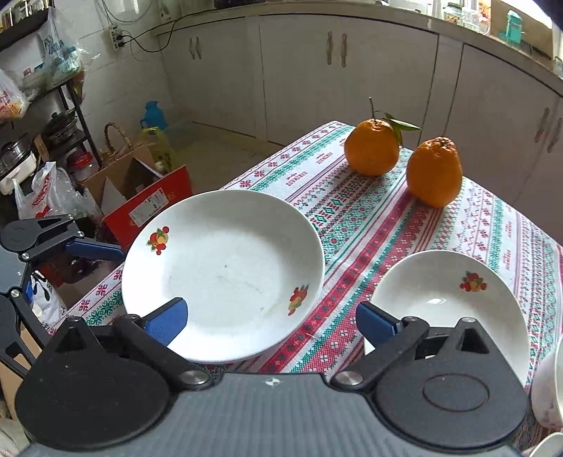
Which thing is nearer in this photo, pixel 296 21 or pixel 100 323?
pixel 100 323

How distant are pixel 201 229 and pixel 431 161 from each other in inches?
11.15

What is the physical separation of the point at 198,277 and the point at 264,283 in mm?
65

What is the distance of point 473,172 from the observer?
75.4 centimetres

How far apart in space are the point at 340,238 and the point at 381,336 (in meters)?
0.19

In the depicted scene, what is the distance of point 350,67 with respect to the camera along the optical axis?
31.60 inches

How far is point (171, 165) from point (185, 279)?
1054mm

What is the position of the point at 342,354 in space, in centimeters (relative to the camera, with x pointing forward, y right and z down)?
(19.9, 5.9, 9.4)

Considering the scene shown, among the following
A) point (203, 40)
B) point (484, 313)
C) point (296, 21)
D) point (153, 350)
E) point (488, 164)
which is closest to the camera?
point (153, 350)

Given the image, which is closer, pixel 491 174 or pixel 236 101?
pixel 491 174

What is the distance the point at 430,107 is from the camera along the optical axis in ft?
2.35

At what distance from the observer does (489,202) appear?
1.033ft

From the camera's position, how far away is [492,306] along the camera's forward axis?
191 mm

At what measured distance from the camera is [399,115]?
821 mm

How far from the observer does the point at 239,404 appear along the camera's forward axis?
0.05m

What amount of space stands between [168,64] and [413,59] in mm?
1476

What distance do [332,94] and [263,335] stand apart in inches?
40.76

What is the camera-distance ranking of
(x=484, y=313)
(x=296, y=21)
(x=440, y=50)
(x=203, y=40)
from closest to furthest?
1. (x=484, y=313)
2. (x=440, y=50)
3. (x=296, y=21)
4. (x=203, y=40)

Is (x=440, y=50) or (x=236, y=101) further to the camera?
(x=236, y=101)

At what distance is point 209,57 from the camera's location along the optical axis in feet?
3.75

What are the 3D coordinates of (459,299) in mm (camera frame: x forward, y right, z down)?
(216, 192, 60)

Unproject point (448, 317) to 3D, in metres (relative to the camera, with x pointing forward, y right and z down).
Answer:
(0.209, 0.175, 0.075)

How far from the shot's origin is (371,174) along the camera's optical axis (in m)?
0.34
